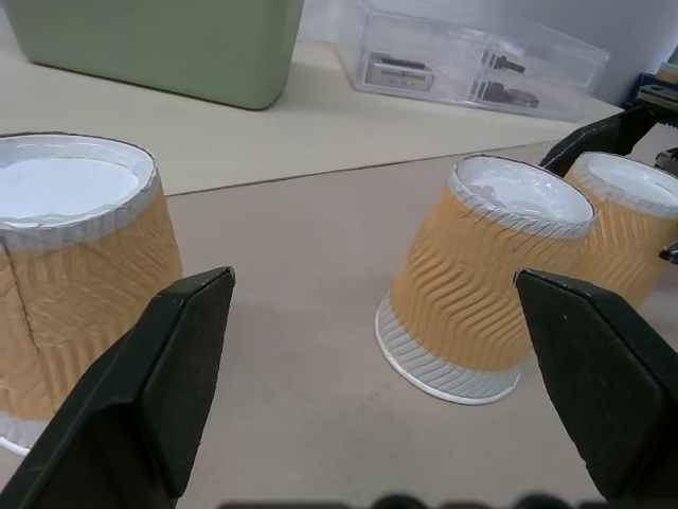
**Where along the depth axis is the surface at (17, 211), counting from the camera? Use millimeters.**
104

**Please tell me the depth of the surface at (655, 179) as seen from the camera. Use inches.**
7.4

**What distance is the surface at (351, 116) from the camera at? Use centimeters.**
44.1

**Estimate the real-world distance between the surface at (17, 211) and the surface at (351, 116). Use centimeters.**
37.5

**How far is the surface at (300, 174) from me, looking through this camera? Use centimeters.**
31.8

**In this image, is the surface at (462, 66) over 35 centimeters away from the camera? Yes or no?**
Yes

